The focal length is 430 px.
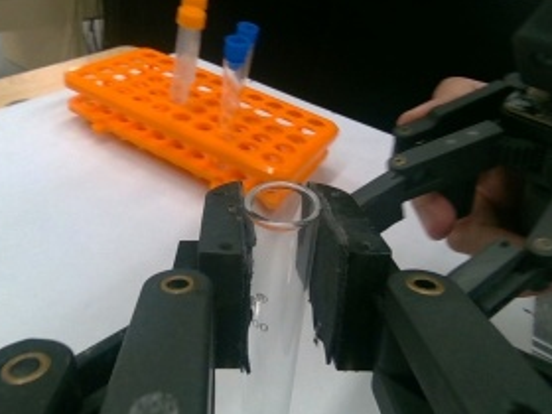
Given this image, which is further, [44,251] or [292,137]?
[292,137]

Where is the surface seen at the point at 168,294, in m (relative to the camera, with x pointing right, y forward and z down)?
(-0.018, 0.069, 0.014)

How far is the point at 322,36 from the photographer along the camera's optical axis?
1.098 m

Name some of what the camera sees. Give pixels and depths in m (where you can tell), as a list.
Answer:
- clear tube (273, 302)
- orange rack (207, 113): 0.378 m

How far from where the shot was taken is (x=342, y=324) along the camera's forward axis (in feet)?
0.273

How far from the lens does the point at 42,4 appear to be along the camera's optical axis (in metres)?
1.522

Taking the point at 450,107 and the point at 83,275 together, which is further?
the point at 83,275

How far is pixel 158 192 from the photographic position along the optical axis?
0.353 metres

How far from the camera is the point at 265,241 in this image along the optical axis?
92 mm

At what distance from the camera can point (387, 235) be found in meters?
0.374

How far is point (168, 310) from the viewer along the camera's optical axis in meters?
0.065

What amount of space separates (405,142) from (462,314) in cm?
14.4

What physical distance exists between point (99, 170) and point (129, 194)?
0.042m

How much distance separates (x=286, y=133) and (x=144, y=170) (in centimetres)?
13.0

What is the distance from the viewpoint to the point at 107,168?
36.3cm

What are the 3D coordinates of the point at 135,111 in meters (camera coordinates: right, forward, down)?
(-0.123, 0.363, -0.083)

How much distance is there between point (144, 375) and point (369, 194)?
0.145 metres

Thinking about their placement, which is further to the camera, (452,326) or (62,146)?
(62,146)
